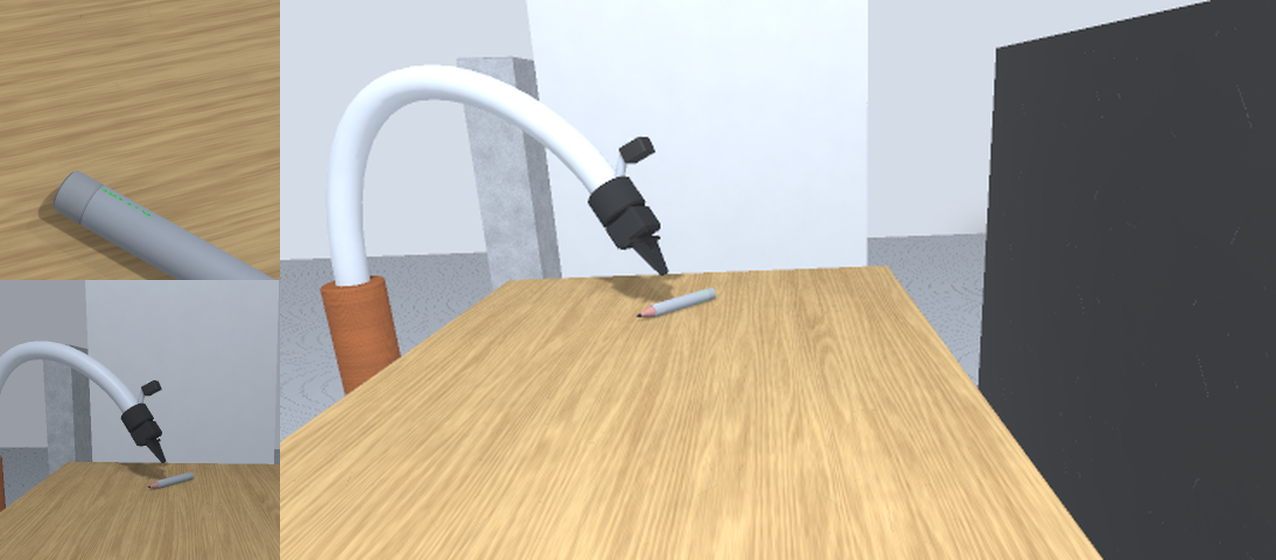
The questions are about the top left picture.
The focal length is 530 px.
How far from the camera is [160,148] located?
0.767 ft

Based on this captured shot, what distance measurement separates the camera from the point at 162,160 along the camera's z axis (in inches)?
9.10

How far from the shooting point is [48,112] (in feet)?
0.790

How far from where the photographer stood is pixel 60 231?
0.215 meters

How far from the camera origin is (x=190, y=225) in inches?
8.56

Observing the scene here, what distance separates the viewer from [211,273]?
0.626ft

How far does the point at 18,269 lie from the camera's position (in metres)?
0.208
